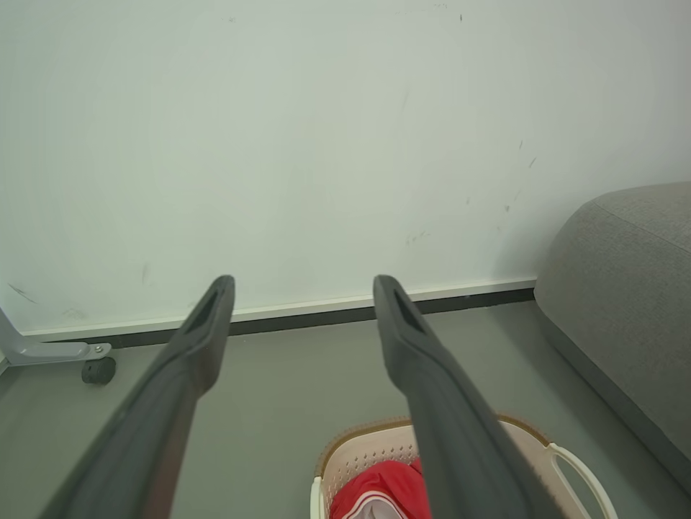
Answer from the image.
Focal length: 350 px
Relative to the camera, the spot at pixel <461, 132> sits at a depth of 67.2 cm.
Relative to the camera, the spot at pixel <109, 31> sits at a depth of 47.6 cm.
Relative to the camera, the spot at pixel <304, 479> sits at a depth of 52.6 cm.
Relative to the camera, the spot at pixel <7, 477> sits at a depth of 47.4 cm.
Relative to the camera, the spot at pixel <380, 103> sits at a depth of 61.6 cm.
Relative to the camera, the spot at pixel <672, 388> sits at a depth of 48.2 cm.
